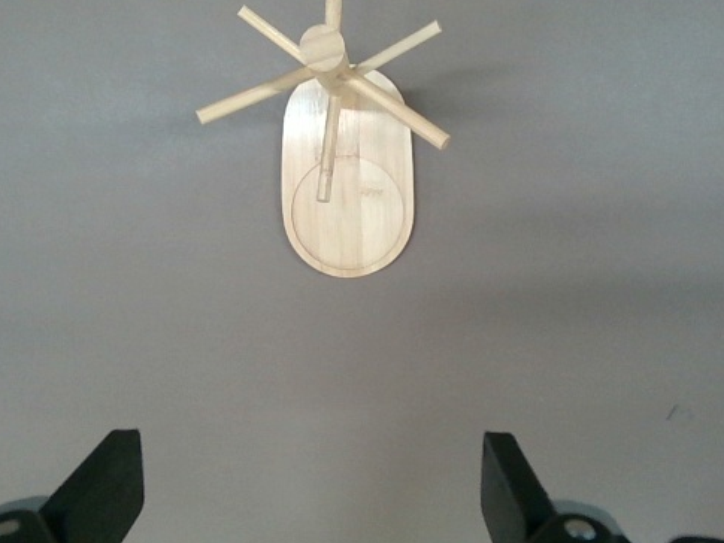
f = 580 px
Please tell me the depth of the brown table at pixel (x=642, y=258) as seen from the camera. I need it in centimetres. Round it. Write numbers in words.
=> sixty-two centimetres
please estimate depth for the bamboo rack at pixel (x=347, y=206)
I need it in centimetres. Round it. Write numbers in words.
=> sixty centimetres
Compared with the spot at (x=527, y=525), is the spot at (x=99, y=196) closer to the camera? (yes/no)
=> no
